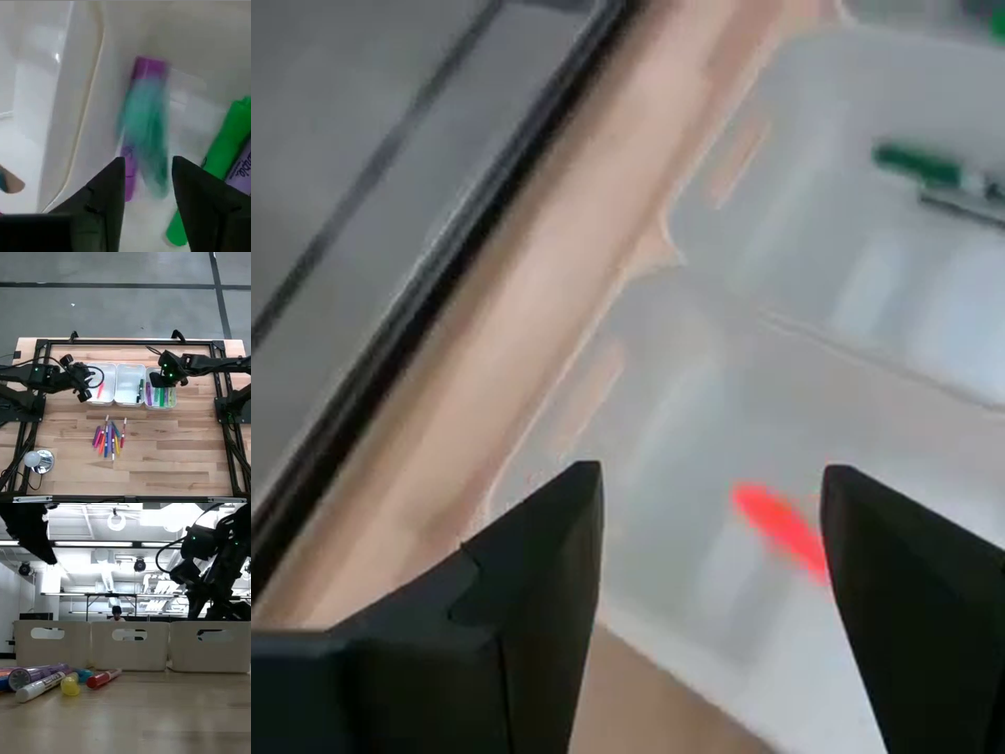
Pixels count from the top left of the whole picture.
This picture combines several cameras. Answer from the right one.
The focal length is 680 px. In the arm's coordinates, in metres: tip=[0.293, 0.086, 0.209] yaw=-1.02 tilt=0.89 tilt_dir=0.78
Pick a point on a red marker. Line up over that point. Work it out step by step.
Red marker: pixel (780, 525)
Where the gripper would land: (818, 656)
Error right in the image ~ -0.012 m
Error up in the image ~ 0.055 m
Image right, in the arm's axes = (cos(yaw), sin(yaw)) = (cos(-1.02), sin(-1.02)) = (0.523, -0.852)
Image up, in the arm's axes = (-sin(yaw), cos(yaw)) = (0.852, 0.523)
Move = error right * image right + error up * image up = -0.012 * (0.523, -0.852) + 0.055 * (0.852, 0.523) = (0.041, 0.039) m
New position = tip + move = (0.293, 0.086) + (0.041, 0.039) = (0.334, 0.125) m
Length of the move = sqrt(0.041**2 + 0.039**2) = 0.057 m
Lined up already (within 0.02 m)? 0.057 >= 0.02, so no
